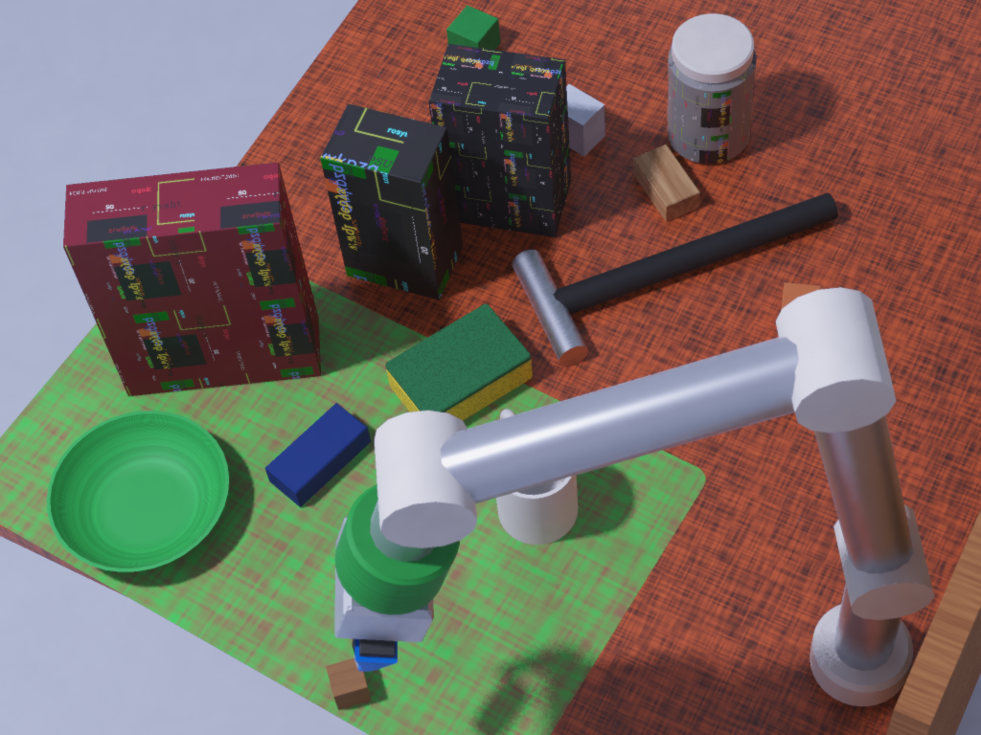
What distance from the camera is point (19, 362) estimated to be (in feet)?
8.804

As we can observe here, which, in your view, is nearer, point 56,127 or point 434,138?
point 434,138

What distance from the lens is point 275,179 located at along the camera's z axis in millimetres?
1459

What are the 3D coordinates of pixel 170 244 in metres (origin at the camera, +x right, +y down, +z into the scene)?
(-0.247, -0.095, 1.446)

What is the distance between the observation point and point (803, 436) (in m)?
1.558

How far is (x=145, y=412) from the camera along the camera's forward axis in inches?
61.96

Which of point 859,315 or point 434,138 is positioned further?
point 434,138

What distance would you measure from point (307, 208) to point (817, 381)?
78.0cm

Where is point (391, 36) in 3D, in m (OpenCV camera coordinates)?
(-0.096, -0.322, 1.828)

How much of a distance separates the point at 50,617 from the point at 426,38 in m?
1.045

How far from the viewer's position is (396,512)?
42.89 inches

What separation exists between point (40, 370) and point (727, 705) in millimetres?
1506

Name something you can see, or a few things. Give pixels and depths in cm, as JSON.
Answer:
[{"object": "block", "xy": [666, 183], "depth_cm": 167.9}]

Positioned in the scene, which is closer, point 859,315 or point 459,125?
point 859,315

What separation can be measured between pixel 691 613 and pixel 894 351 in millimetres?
302

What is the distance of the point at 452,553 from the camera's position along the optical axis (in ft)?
3.875

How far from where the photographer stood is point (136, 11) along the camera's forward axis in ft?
9.964

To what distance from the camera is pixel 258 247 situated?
1459mm
